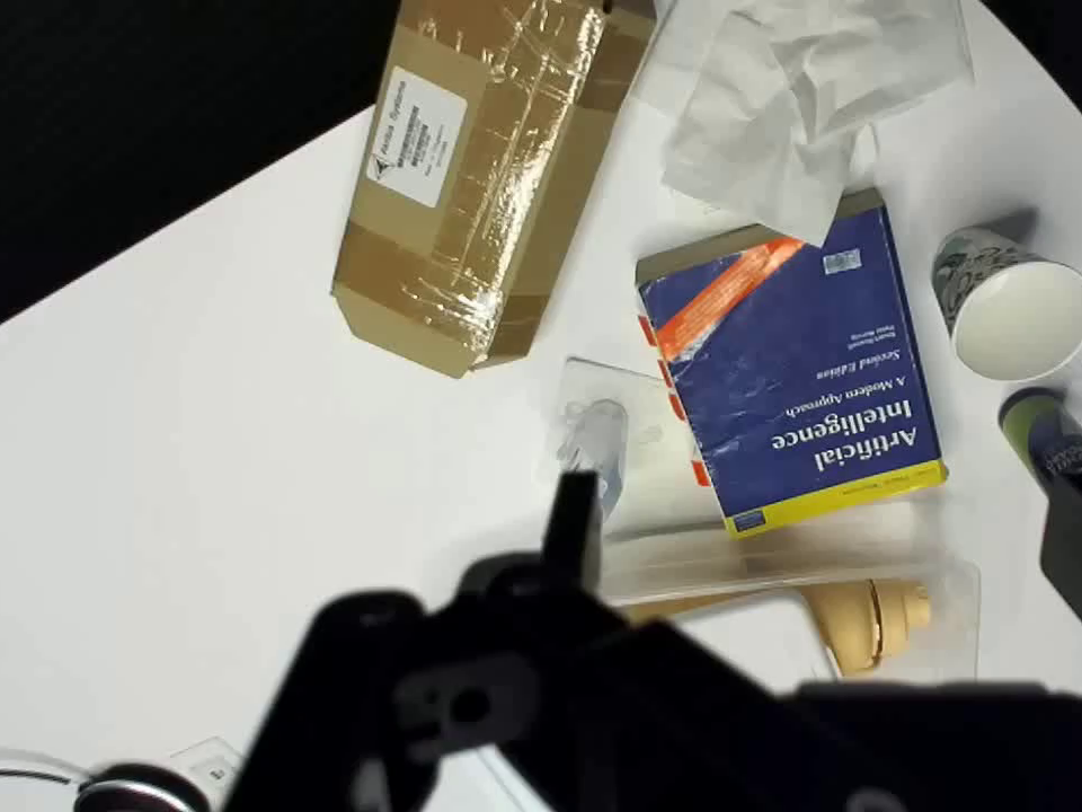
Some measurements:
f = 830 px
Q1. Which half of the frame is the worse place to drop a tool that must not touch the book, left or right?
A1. right

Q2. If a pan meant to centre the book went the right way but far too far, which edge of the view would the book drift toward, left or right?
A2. left

